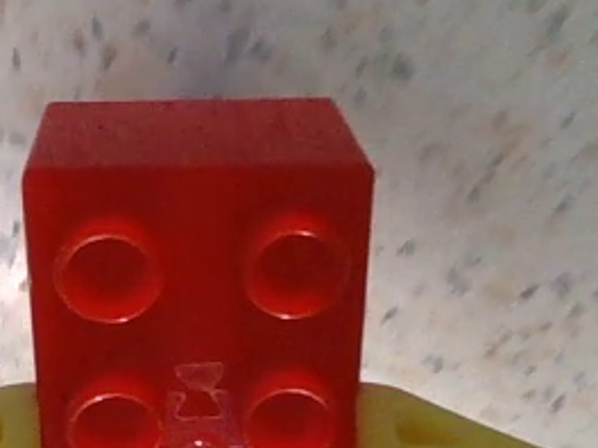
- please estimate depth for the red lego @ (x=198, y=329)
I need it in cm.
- about 8.2 centimeters
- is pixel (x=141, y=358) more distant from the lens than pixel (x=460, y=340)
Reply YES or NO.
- NO
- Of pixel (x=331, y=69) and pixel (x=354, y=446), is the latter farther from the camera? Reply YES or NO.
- NO
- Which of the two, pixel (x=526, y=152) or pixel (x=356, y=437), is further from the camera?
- pixel (x=526, y=152)
